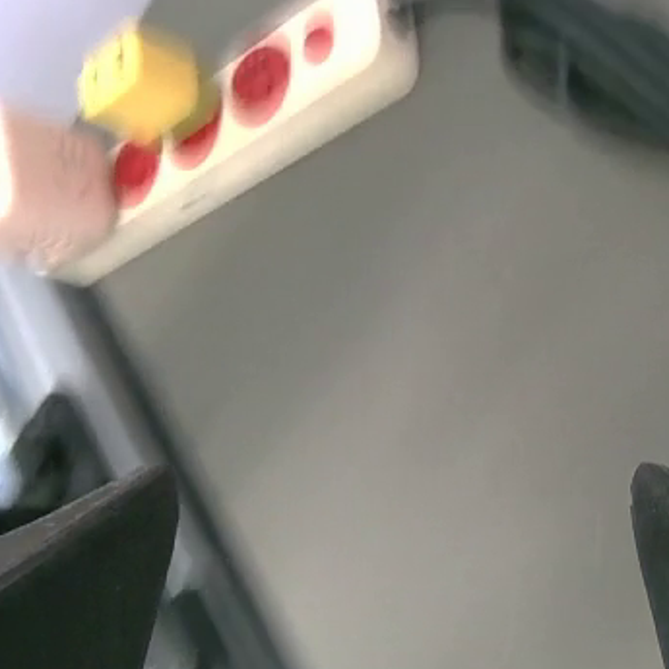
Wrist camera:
Of the mustard-yellow box-shaped plastic plug and the white power strip, how many sit further left in the photo than the white power strip: one or none?
a) one
b) none
Answer:
a
To make more packing room between the gripper and the mustard-yellow box-shaped plastic plug, which direction should the mustard-yellow box-shaped plastic plug be pushed, as seen from the camera, left or right?
a) left
b) right
Answer:
a
